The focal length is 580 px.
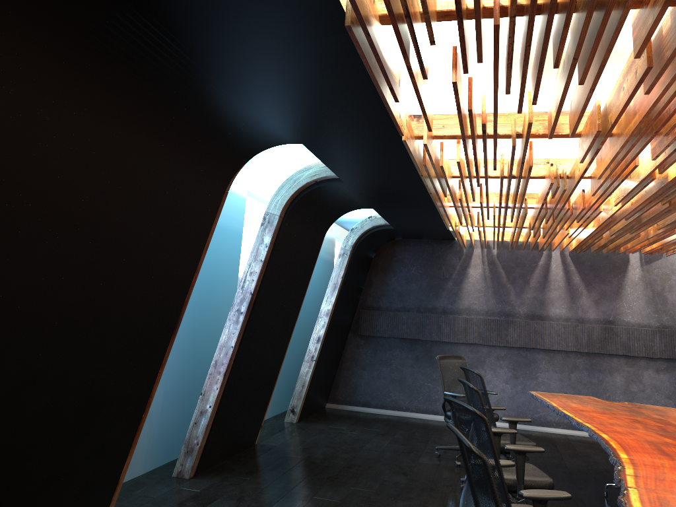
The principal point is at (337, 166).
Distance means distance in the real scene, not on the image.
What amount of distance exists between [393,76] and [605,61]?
1.06 m

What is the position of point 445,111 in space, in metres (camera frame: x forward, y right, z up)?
(5.35, 1.00, 0.51)

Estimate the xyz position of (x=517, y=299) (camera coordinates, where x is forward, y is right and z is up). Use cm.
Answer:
(999, 310, -229)

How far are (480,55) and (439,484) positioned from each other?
5.14m

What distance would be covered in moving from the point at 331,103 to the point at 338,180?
8.02ft

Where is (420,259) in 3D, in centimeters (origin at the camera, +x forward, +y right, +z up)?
(1058, 150, -170)

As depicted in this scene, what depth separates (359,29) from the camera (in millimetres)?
2674

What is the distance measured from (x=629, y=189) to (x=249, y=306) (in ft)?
12.6

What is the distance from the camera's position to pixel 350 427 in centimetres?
874

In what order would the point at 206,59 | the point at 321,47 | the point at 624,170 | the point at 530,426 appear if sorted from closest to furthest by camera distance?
the point at 321,47
the point at 206,59
the point at 624,170
the point at 530,426

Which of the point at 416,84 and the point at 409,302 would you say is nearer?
the point at 416,84

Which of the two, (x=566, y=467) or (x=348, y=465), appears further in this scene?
(x=566, y=467)

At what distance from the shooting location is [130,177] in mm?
3676

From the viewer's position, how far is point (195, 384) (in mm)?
6813

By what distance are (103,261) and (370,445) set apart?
542 centimetres

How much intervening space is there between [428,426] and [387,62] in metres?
7.87

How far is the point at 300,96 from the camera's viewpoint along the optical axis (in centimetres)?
374

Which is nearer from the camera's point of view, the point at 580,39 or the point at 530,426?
the point at 580,39

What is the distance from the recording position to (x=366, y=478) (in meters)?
6.15

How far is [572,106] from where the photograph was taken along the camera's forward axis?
3665 mm

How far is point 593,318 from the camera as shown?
962cm

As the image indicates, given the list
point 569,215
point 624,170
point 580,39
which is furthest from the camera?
point 569,215

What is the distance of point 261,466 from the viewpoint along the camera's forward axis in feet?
20.7
